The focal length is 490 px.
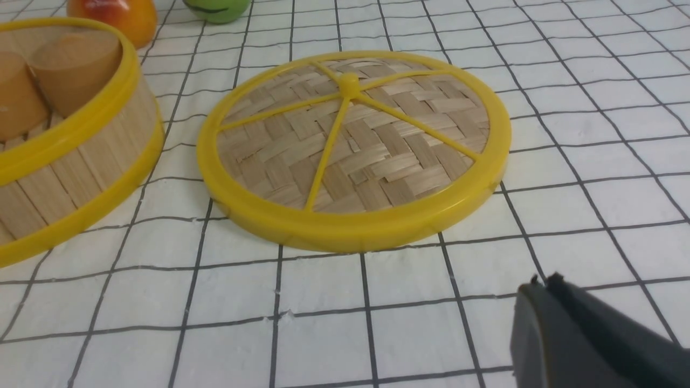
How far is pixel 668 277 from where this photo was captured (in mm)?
256

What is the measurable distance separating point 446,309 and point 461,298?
0.035 ft

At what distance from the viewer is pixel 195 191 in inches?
13.55

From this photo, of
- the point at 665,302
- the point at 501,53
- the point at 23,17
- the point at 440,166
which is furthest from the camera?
the point at 23,17

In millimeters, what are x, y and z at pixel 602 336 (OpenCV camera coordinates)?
(49, 26, 93)

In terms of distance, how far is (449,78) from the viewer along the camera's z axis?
0.376 metres

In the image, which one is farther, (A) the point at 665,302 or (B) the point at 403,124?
(B) the point at 403,124

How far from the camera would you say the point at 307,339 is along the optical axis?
25.2 cm

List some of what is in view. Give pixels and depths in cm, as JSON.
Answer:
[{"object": "basket", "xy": [91, 156], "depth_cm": 31.8}]

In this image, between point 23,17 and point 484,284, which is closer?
point 484,284

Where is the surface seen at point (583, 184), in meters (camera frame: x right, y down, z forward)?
(0.150, -0.008, 0.311)

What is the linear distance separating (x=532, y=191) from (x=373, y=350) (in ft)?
0.487

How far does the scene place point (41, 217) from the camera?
1.010ft

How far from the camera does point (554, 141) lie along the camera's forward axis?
0.344 metres

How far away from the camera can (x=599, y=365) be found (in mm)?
84

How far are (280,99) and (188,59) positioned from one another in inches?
6.80

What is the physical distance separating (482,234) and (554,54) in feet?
0.743

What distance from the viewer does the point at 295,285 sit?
27.7 cm
